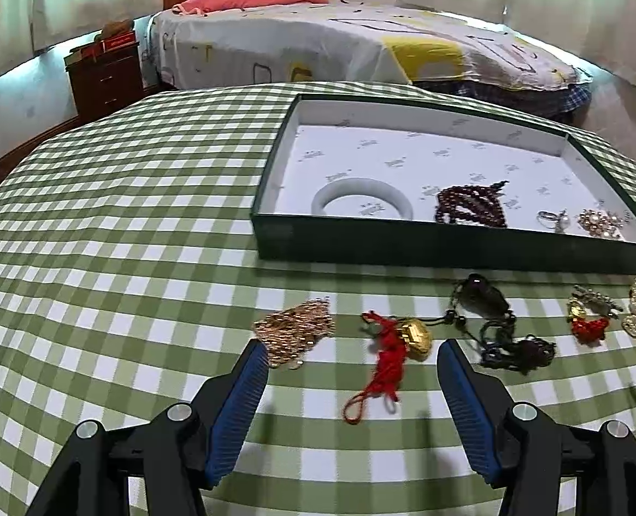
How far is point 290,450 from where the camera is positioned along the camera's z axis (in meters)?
0.12

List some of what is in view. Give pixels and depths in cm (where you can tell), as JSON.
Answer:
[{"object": "brooch", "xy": [600, 224], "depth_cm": 21.7}, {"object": "ring", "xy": [559, 220]}, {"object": "tray", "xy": [458, 243], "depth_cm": 18.1}, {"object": "bed", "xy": [354, 41], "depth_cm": 51.9}, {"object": "bangle", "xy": [362, 197]}]

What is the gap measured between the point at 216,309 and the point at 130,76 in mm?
2077

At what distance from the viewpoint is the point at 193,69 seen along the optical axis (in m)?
1.18

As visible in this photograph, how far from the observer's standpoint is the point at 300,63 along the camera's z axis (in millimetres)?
651

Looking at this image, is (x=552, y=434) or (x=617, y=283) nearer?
(x=552, y=434)

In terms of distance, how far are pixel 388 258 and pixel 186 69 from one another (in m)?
1.48

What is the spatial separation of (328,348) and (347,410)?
0.110 ft

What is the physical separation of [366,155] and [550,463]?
28.0 centimetres

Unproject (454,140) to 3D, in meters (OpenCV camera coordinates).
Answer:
(0.146, -0.130, 0.330)

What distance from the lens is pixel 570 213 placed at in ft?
0.80

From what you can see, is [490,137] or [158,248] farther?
[490,137]

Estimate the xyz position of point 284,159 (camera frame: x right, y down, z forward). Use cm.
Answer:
(-2.9, -8.0, 26.8)

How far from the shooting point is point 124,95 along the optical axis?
1.62 metres

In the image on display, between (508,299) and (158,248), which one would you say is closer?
(508,299)

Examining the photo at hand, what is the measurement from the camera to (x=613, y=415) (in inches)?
4.60

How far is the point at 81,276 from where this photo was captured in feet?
0.63

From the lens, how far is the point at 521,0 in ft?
3.65
